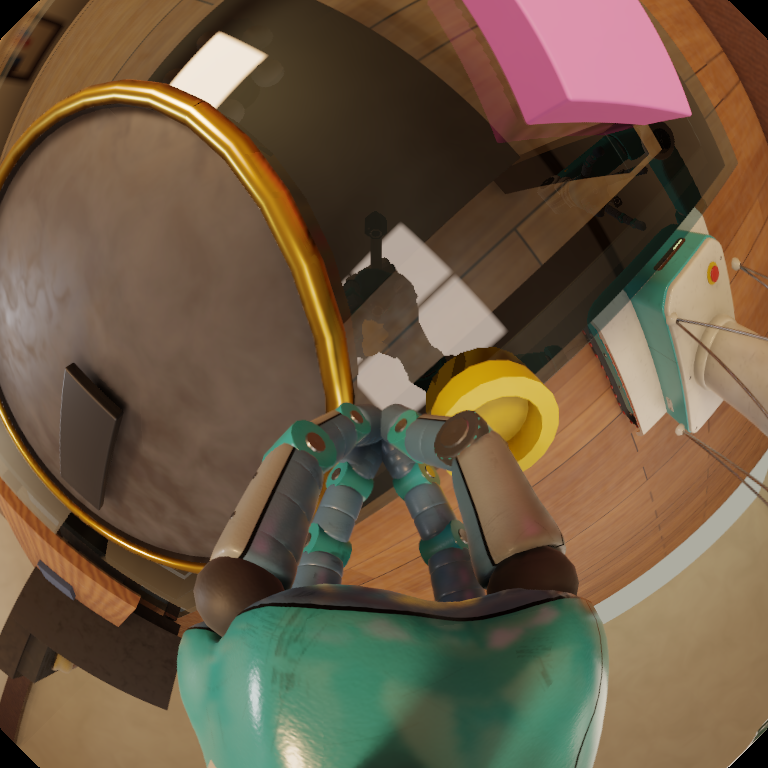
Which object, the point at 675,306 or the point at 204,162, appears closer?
the point at 204,162

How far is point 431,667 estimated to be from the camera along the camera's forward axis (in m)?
0.022

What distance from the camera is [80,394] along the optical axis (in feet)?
0.478

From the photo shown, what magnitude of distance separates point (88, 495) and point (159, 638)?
1.727 metres

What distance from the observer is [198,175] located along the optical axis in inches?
4.47

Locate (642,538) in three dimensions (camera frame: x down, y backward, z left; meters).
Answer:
(0.889, -1.191, -1.488)

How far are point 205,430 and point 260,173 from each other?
0.160m

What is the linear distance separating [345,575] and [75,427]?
3.892ft

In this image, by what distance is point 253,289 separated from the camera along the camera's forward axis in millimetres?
144

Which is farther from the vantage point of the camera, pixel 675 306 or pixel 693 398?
pixel 693 398

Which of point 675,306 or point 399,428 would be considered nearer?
point 399,428

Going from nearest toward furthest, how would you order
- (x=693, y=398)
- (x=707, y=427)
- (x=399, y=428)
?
(x=399, y=428) → (x=693, y=398) → (x=707, y=427)

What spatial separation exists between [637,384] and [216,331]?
2.613ft

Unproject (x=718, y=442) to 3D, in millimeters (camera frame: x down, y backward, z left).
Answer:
(295, -888, -1687)

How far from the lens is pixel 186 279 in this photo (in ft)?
0.455

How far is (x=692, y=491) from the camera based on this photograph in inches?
41.32

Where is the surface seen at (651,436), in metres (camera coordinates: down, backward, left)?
(0.188, -0.812, -0.958)

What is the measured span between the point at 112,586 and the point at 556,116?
1.193 meters

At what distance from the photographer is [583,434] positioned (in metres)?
0.782

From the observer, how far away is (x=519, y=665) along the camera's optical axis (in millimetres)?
23

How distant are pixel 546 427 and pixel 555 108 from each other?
0.175 m

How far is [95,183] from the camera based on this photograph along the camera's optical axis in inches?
4.02

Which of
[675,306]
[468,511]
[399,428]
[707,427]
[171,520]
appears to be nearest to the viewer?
[468,511]
